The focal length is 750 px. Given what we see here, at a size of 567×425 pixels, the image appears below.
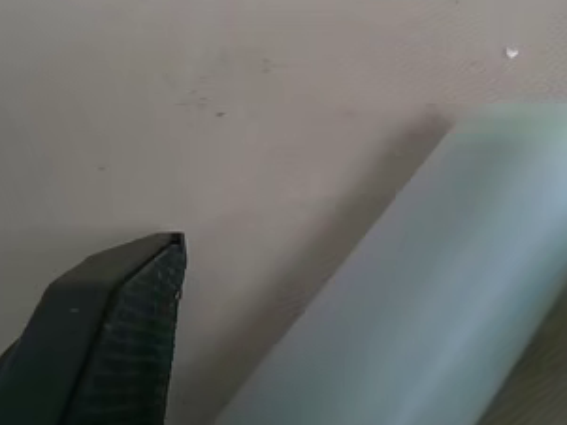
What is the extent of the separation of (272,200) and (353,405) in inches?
1.62

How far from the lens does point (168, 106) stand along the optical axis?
0.406 ft

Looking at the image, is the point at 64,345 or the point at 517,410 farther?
the point at 517,410

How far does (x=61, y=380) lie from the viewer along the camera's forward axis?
6.5cm

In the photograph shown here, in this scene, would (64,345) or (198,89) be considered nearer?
(64,345)

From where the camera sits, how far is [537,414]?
96mm

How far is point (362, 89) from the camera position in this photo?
12.4 cm

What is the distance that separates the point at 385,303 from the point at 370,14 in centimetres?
6.1

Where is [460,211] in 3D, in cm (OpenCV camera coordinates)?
(2.3, 0.0, 9.5)

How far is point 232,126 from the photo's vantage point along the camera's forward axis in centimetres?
12.2

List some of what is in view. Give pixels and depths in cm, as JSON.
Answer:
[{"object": "yellow-green marker", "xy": [383, 392], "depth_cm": 8.4}]

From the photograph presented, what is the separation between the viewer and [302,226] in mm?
113

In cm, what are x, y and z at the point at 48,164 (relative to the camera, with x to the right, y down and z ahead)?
(-3.7, -0.8, 11.9)

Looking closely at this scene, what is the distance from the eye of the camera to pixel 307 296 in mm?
108

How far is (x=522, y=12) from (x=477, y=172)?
4.6 centimetres

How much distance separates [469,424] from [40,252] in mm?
66

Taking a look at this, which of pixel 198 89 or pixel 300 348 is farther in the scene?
pixel 198 89

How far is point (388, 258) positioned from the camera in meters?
0.096
